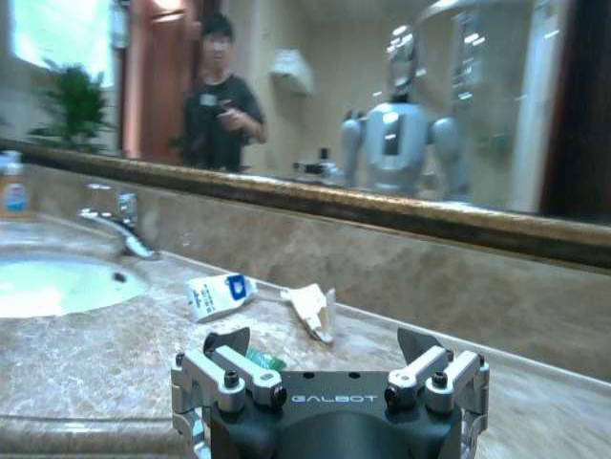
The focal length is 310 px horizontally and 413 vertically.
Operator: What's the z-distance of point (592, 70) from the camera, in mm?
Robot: 1239 millimeters from the camera.
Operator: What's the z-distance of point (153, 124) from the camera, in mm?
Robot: 2537 millimeters from the camera.
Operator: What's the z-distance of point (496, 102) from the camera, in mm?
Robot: 2438 millimeters from the camera.
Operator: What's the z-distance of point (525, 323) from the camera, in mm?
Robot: 498 millimeters from the camera.
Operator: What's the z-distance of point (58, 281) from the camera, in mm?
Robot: 674 millimeters from the camera.
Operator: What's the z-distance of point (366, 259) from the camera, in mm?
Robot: 613 millimeters from the camera.
